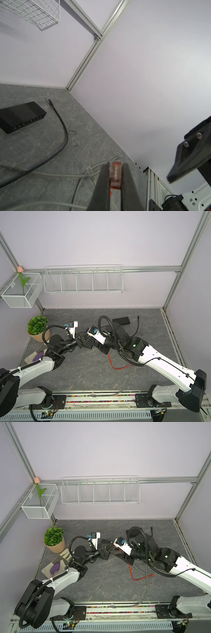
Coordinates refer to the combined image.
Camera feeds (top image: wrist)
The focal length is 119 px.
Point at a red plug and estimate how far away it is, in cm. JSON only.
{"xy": [116, 175], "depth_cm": 8.0}
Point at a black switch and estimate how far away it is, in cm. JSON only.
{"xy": [18, 117], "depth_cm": 36.1}
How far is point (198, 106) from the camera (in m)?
0.645
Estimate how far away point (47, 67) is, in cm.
61.5
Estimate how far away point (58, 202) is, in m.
0.291
